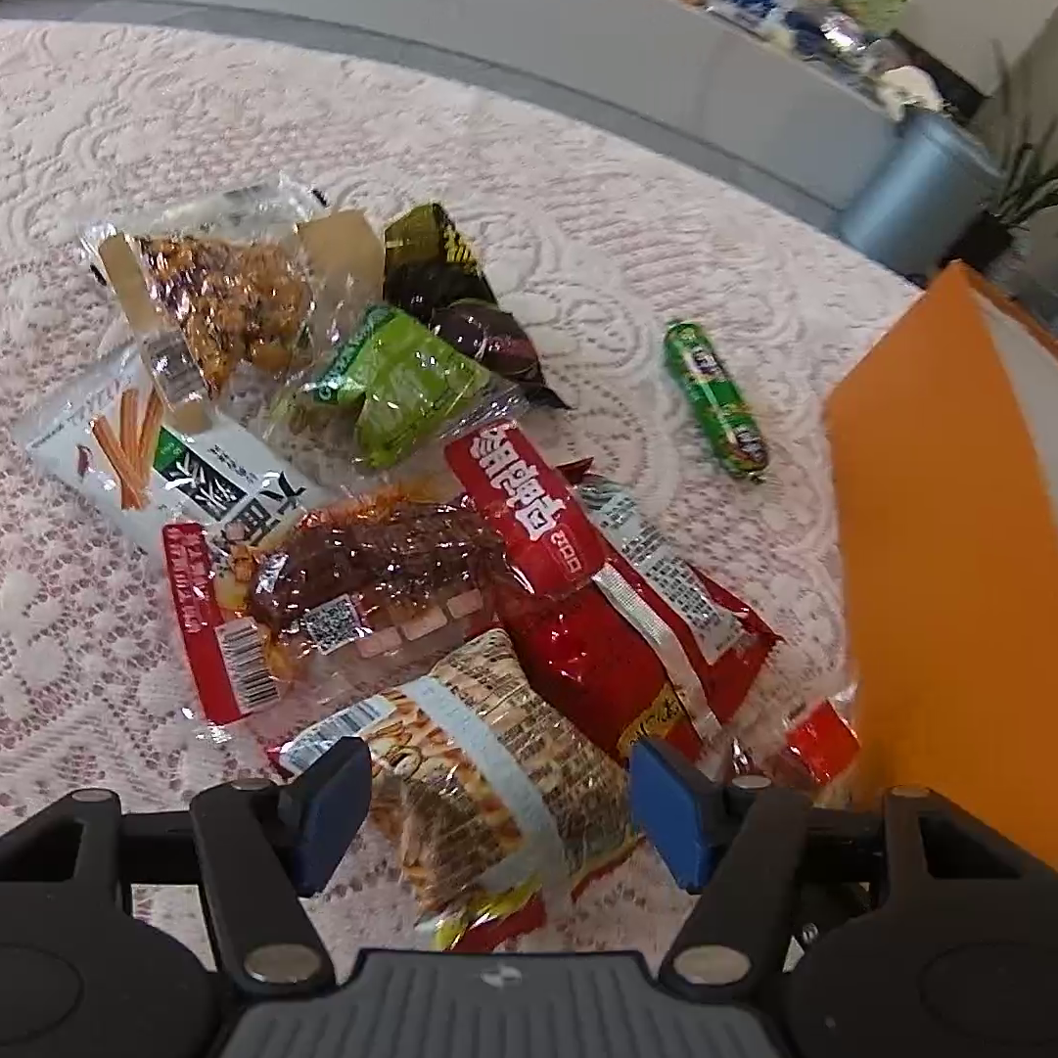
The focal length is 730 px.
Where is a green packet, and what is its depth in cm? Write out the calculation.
Position in the image: (407, 382)
Edge pixels: (350, 336), (440, 429)
Apparent size = √((440 − 350)² + (429 − 336)²) = 129 px
Actual size ≈ 4.2 cm
Depth = focal length × actual size / apparent size = 730 × 4.2 / 129 = 23.8 cm
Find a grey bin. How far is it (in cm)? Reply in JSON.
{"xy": [940, 174], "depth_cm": 117.1}
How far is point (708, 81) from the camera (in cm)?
128.4
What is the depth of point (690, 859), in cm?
10.1
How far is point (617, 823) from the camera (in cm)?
18.6
